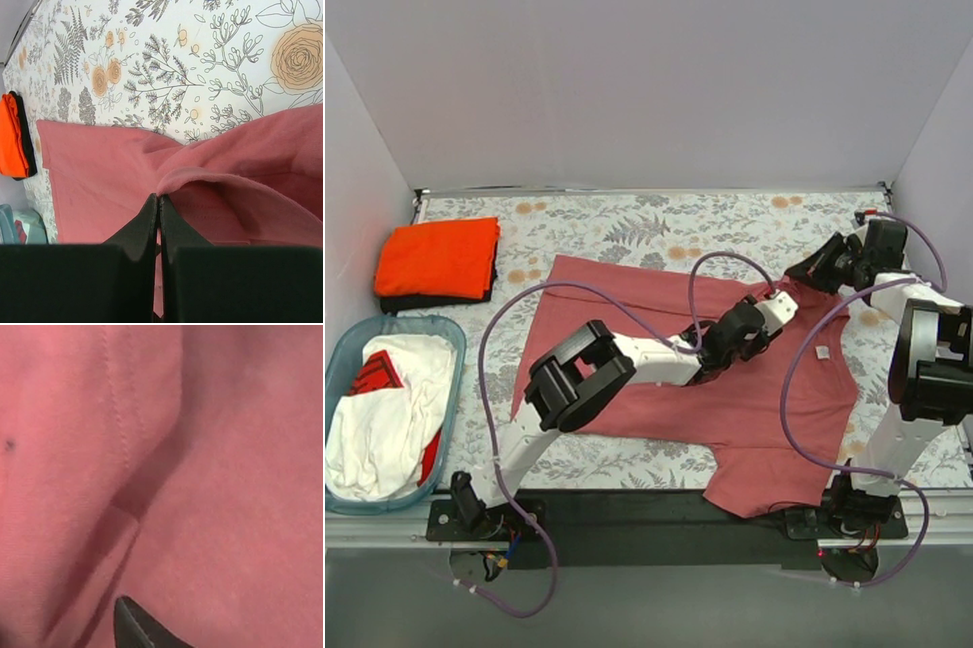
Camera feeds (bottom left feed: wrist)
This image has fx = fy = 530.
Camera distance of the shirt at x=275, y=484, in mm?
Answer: 157
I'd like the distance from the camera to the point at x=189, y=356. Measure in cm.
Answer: 17.0
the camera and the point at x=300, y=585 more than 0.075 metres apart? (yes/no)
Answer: yes
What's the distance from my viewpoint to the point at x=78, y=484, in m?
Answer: 0.127
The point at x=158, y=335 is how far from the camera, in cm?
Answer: 12.9
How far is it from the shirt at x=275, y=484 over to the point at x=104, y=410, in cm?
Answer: 5.6
